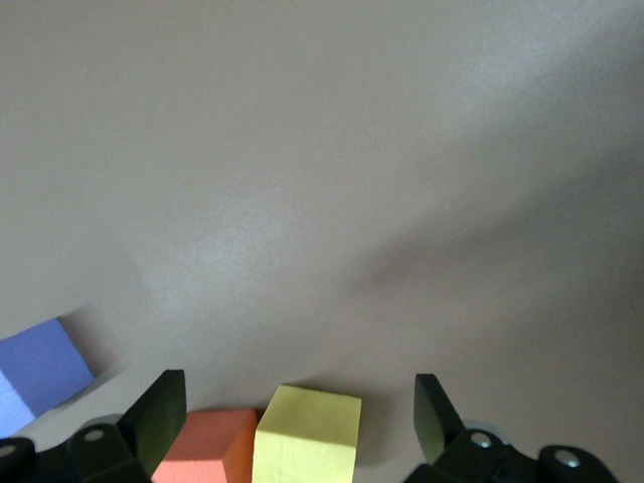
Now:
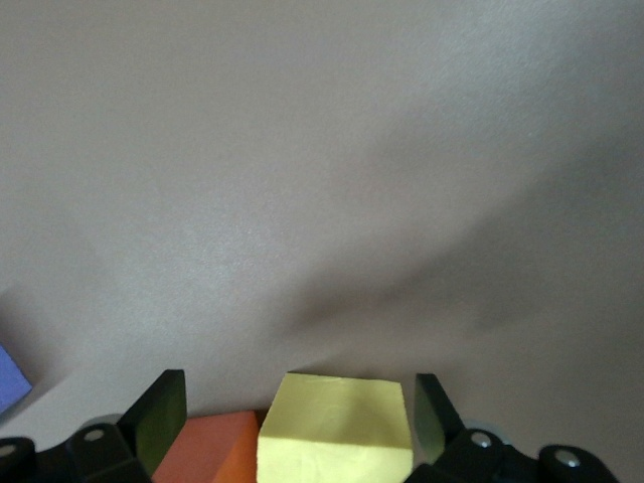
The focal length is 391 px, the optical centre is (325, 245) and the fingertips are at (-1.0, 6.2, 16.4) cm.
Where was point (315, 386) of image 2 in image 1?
[299, 396]
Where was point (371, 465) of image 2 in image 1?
[332, 459]
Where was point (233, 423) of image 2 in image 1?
[239, 418]
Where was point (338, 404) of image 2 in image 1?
[314, 410]
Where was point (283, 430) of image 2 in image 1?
[273, 427]
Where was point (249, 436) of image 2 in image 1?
[250, 428]
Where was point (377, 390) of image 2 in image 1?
[344, 403]
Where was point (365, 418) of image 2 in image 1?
[332, 424]
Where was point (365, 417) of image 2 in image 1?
[332, 423]
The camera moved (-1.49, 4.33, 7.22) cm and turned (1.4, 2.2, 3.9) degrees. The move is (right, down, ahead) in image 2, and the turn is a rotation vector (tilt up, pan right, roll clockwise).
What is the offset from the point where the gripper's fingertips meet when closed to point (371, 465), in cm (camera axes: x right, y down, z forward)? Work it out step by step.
In image 1: (332, 459)
Lens distortion: small
With the camera's turn undone = (332, 459) rotated by (-1.4, -2.2, -3.9) degrees = (332, 471)
Parallax in x = 332 - 371 = -39 px
Pixels from centre = 332 - 325 = 7 px
Depth = (focal length * move right - pixels from centre * move ahead) / parallax = (391 * (-1.49) - 7 * 7.22) / (-39) = (-582.59 - 50.54) / (-39) = -633.13 / (-39) = 16.2 cm
Right of the camera = (x - centre x) * depth / focal length = (371 - 325) * 16.2 / 391 = 1.9 cm
Down from the camera = (y - centre y) * depth / focal length = (465 - 245) * 16.2 / 391 = 9.1 cm
From the fingertips = (right, down, depth) - fingertips = (1.9, 9.1, 16.2) - (-1.0, 6.2, 16.4) = (2.9, 2.9, -0.2) cm
Between the fingers? no
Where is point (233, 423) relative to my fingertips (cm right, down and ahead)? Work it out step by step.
In image 1: (239, 418)
Lens distortion: small, but the shift is too small to rely on once the turn is undone
Depth ~ 21.4 cm
Right of the camera = (x - centre x) * depth / focal length = (233 - 325) * 21.4 / 391 = -5.0 cm
Down from the camera = (y - centre y) * depth / focal length = (423 - 245) * 21.4 / 391 = 9.7 cm
From the fingertips = (right, down, depth) - fingertips = (-5.0, 9.7, 21.4) - (-1.0, 6.2, 16.4) = (-4.0, 3.5, 5.0) cm
Between the fingers? no
